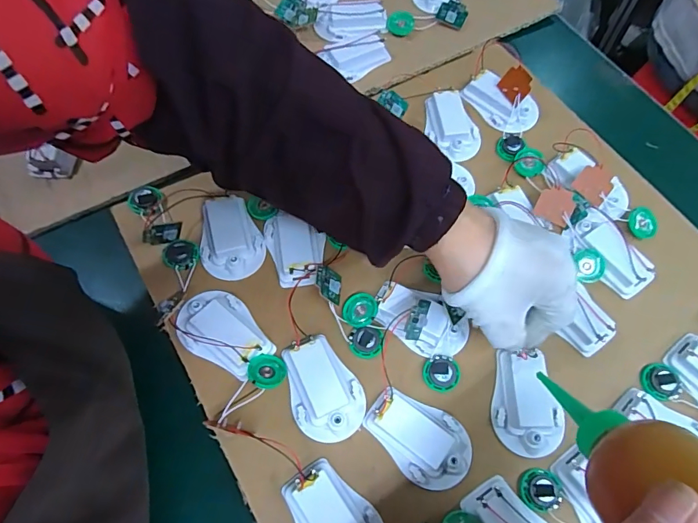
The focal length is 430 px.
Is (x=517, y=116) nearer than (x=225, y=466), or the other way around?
(x=225, y=466)

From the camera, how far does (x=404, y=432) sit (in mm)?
292

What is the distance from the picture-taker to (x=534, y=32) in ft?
1.623

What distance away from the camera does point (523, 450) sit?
29.6cm

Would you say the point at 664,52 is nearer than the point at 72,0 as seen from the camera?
No

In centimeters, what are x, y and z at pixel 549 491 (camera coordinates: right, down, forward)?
(13.9, 16.0, 27.7)

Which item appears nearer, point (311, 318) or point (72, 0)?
point (72, 0)

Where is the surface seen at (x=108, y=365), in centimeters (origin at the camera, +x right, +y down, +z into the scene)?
(-13.9, 6.1, 25.1)

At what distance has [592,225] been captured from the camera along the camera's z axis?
0.365m

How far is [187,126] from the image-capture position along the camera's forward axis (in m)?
0.267

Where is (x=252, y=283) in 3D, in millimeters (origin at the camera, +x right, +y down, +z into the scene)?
(-81, 20, 366)

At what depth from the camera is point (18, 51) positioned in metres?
0.209

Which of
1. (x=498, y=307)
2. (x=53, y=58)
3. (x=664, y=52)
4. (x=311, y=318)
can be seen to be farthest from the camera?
(x=664, y=52)

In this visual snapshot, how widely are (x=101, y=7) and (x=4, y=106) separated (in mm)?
67

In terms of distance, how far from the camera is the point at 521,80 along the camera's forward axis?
0.412m

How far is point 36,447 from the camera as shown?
0.666ft

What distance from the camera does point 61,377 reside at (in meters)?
0.214

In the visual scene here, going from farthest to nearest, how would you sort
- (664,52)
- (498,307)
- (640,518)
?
(664,52) → (498,307) → (640,518)

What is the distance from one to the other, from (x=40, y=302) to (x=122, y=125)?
4.34 inches

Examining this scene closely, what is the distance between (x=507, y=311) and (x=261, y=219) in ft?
0.747

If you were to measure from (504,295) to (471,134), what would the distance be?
22.1cm

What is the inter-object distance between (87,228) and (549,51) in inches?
19.97

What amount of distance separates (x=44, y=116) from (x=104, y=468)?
7.19 inches
